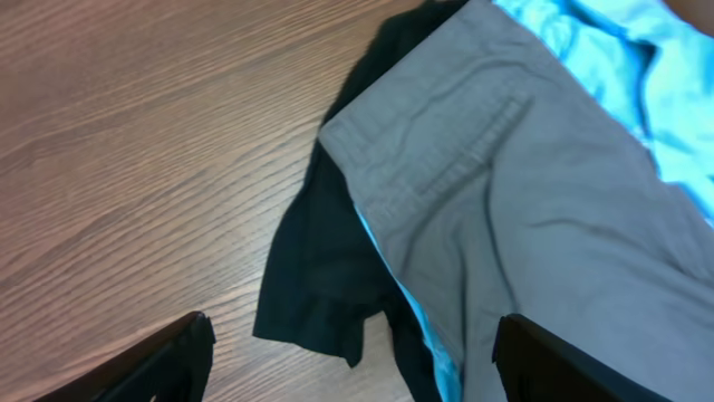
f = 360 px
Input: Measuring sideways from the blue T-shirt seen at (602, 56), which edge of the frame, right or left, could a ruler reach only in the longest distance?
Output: Left.
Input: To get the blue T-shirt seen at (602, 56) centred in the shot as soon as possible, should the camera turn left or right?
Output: Right.
